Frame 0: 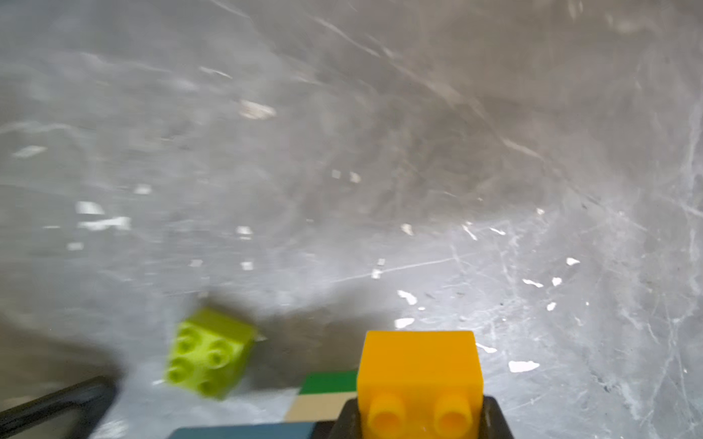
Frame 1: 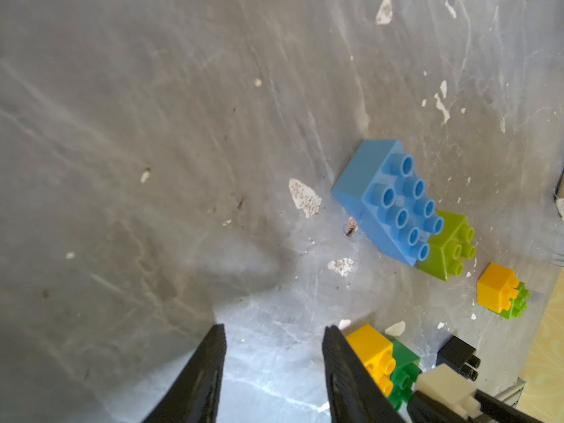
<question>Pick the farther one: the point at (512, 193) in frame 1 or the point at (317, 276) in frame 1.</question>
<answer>the point at (512, 193) in frame 1</answer>
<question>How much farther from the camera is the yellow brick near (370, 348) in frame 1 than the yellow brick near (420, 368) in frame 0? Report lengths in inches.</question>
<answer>2 inches</answer>
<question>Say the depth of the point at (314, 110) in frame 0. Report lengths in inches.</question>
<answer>7 inches</answer>
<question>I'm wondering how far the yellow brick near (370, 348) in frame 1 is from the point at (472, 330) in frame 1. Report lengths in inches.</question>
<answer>9 inches</answer>
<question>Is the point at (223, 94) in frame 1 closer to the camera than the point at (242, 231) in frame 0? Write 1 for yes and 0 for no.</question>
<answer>1</answer>
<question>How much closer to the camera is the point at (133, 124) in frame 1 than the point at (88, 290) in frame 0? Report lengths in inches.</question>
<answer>6 inches</answer>
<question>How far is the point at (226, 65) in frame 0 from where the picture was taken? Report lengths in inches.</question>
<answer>7 inches</answer>
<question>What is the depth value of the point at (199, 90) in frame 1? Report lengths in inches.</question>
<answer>3 inches</answer>
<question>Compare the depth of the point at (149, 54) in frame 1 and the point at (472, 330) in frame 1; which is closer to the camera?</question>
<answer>the point at (149, 54) in frame 1</answer>
